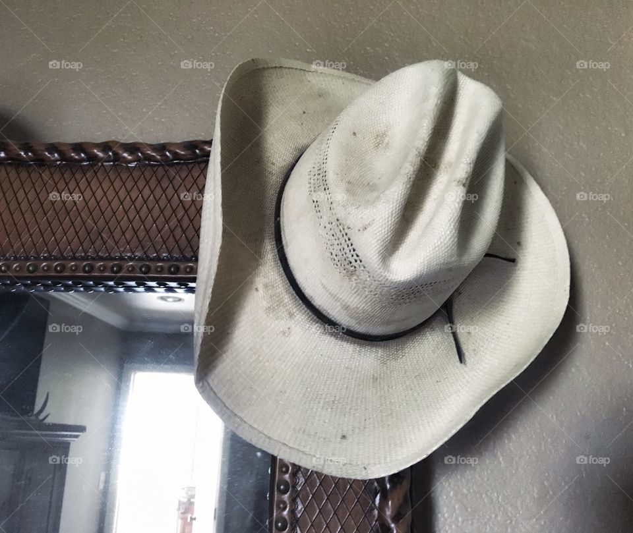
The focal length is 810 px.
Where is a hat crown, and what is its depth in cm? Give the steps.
Location: (397, 199)
Edges: (331, 320), (462, 75)
Span in the image = √((462 − 331)² + (320 − 75)²) = 278 px
True span ≈ 20.6 cm
Depth = focal length × true span ÷ span in the image = 810 × 20.6 ÷ 278 = 60.0 cm
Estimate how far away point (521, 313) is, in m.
0.706
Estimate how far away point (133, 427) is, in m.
0.776
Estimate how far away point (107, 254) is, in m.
0.801
